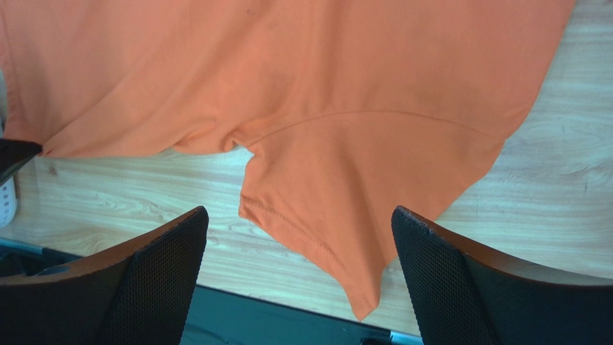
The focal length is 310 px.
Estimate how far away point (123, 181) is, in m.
0.361
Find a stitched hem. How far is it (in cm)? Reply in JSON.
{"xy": [269, 219], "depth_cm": 29.7}
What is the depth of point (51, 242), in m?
0.438
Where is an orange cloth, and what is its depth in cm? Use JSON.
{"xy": [373, 92], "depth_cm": 24.1}
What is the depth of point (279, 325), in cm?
31.6
